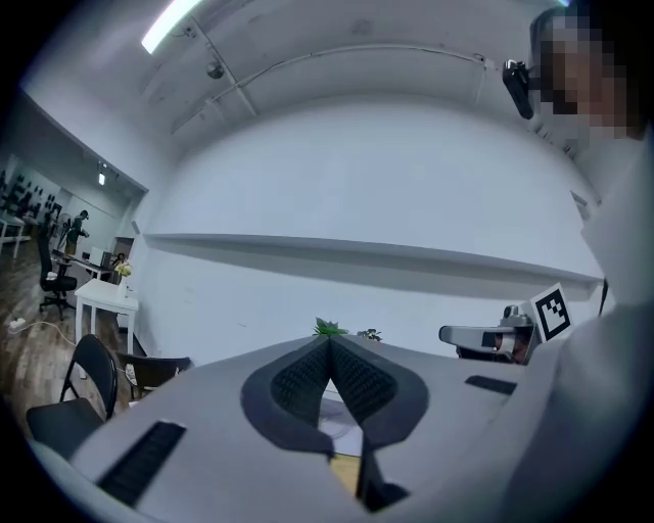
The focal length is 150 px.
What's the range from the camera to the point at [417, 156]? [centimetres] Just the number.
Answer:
64.1
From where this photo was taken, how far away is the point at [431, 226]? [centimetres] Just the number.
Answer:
53.5
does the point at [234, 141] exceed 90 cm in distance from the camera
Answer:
Yes.
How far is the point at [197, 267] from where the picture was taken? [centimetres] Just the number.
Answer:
99.9
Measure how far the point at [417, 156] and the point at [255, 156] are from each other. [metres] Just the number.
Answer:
1.068
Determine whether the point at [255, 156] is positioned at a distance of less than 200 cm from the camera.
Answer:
Yes.
